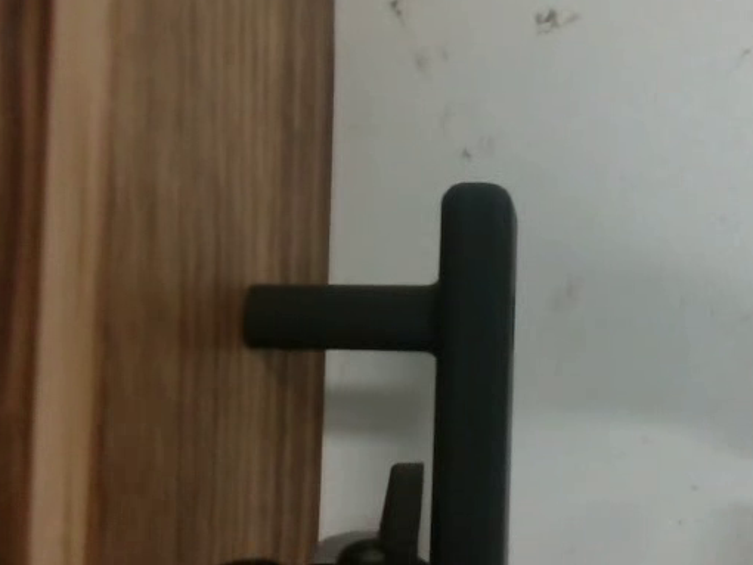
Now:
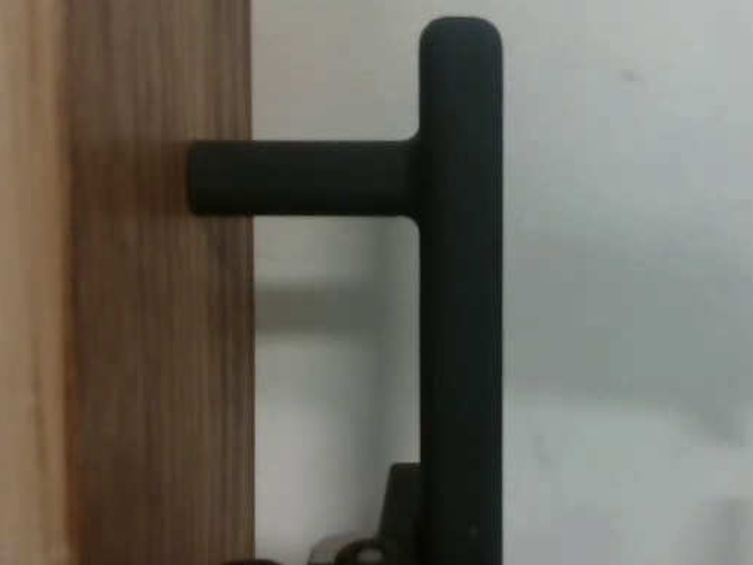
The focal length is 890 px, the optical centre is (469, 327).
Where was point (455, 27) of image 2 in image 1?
moved
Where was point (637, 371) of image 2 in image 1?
out of view
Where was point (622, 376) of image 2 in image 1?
out of view
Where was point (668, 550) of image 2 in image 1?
out of view
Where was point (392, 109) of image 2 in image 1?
out of view
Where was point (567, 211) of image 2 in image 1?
out of view
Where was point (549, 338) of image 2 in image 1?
out of view
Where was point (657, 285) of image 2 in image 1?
out of view
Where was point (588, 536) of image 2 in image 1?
out of view
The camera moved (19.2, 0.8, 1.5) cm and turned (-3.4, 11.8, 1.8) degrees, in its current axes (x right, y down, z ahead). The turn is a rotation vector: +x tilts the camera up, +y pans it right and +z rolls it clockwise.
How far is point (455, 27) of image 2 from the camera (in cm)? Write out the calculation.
Same point in image 1: it moved, so can't triangulate
Estimated depth ≈ 12.5 cm
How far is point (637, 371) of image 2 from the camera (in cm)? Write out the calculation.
Same point in image 1: out of view, so can't triangulate
Estimated depth ≈ 23.9 cm
